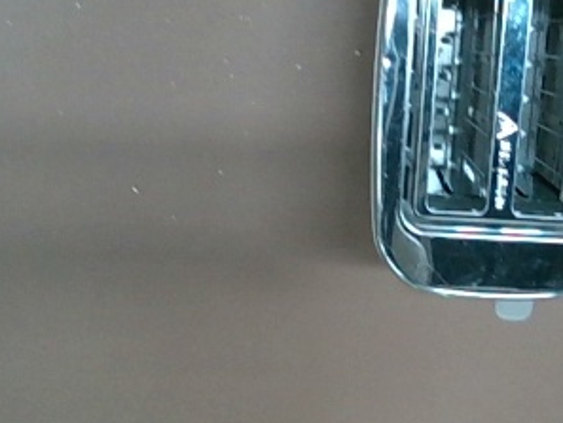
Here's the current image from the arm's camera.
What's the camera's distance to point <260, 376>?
66.1 cm
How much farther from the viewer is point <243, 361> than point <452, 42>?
23.1 cm
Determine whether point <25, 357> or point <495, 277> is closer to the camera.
Point <495, 277>
